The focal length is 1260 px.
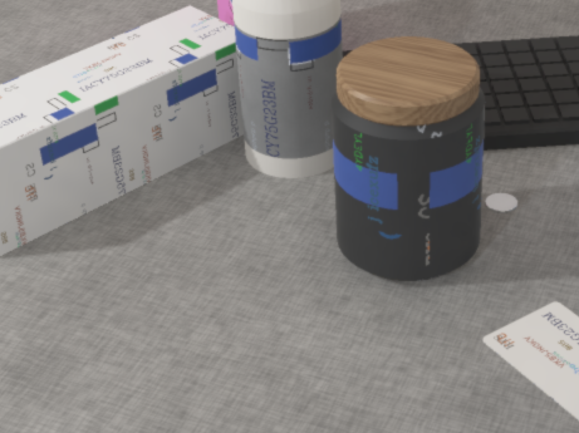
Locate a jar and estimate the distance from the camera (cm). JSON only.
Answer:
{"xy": [408, 157], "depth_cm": 66.5}

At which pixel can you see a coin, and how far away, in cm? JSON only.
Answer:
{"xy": [501, 202], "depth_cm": 77.5}

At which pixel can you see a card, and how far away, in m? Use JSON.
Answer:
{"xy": [577, 365], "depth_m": 0.655}

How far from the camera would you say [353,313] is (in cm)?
70.0

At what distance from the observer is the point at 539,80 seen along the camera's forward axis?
34.07 inches

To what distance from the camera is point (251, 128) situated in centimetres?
80.7

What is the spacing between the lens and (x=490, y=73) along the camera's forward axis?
87.8 centimetres

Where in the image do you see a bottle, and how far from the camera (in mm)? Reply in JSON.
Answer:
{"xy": [286, 48], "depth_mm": 759}

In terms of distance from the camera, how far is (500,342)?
67.3 centimetres
